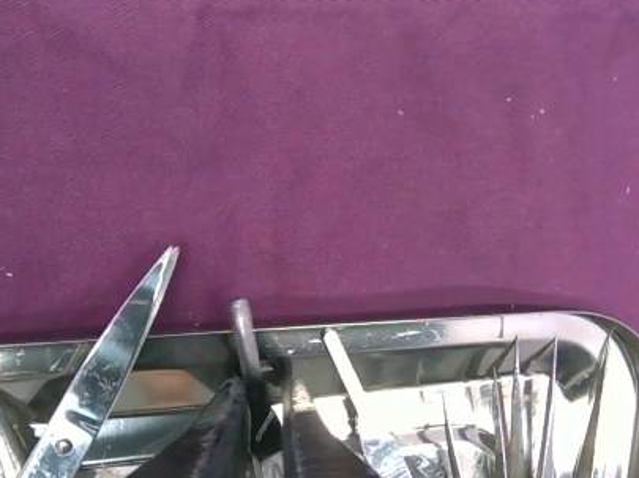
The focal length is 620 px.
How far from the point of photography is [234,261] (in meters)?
0.145

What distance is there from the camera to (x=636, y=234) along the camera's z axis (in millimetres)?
179

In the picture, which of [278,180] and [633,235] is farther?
[633,235]

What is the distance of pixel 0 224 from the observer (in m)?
0.129

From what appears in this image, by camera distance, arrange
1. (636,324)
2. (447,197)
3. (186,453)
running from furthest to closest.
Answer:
(636,324) → (447,197) → (186,453)

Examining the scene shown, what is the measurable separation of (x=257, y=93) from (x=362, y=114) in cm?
2.6

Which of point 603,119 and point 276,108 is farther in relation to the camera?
point 603,119

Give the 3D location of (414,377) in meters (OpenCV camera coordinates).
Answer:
(0.025, 0.037, 0.160)

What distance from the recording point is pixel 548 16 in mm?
161

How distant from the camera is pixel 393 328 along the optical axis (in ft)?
0.515

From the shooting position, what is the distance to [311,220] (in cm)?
15.0

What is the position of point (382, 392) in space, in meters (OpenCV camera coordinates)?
(0.016, 0.040, 0.157)

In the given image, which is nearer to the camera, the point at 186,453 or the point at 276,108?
the point at 186,453

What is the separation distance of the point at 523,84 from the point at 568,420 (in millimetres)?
94

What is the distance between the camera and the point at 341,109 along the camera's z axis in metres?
0.148

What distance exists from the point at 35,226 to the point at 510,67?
120mm

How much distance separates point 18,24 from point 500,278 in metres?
0.130

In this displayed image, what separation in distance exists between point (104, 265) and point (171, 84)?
0.043 metres

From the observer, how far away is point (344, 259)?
0.154m

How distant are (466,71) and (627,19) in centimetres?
4.9

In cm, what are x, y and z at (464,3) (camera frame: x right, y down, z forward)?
(3.5, -5.7, 15.4)

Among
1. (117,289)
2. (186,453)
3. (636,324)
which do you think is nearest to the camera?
(186,453)

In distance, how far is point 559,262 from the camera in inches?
6.79
